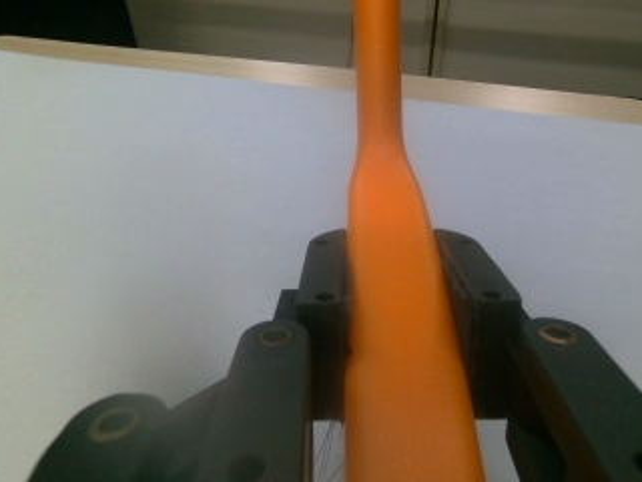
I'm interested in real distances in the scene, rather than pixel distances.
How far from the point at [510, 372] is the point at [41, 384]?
18 centimeters.
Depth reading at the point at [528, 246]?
22 centimeters.
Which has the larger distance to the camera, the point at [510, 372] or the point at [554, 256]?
The point at [554, 256].
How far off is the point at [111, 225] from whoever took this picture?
25 centimeters.
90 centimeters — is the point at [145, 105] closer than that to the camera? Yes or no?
Yes.
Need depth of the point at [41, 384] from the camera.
18 centimeters.
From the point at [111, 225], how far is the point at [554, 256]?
23 centimeters.
